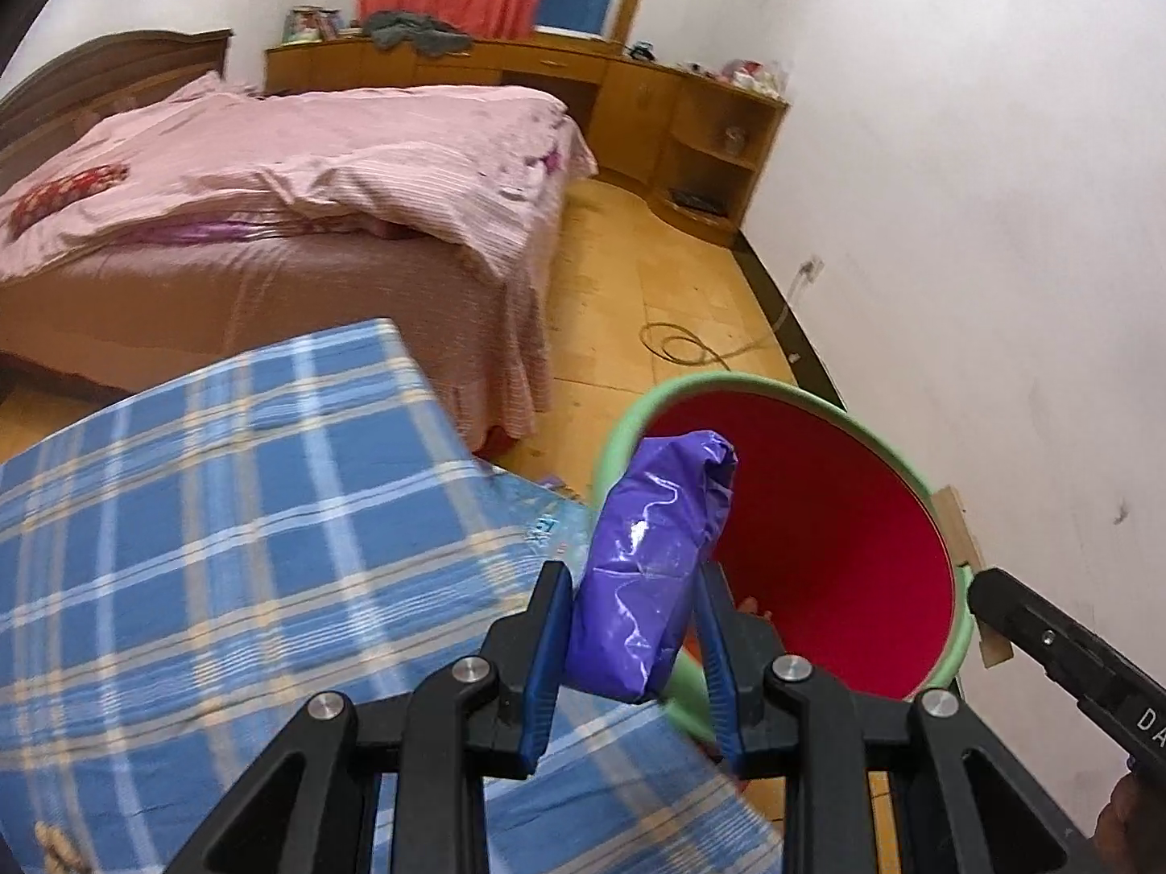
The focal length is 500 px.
Prompt: Identify the one closer to the camera: the purple plastic bag at <664, 518> or the blue plaid cloth at <279, 525>.
Response: The purple plastic bag is in front.

Prompt: Judging by the image, how wide do you think the purple plastic bag at <664, 518> is?
Response: I'd say 2.7 cm.

